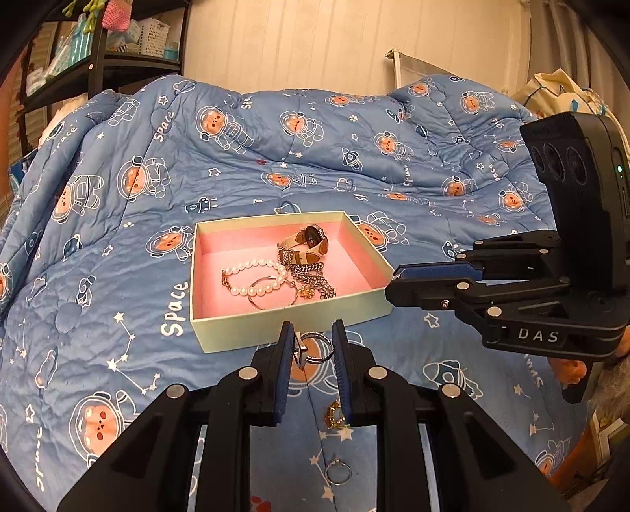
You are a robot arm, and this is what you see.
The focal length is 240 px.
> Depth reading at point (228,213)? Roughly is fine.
365 millimeters
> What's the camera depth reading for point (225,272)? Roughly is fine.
261 millimeters
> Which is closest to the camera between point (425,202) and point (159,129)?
point (159,129)
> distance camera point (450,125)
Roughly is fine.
590 millimeters
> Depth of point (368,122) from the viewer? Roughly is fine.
550 millimeters
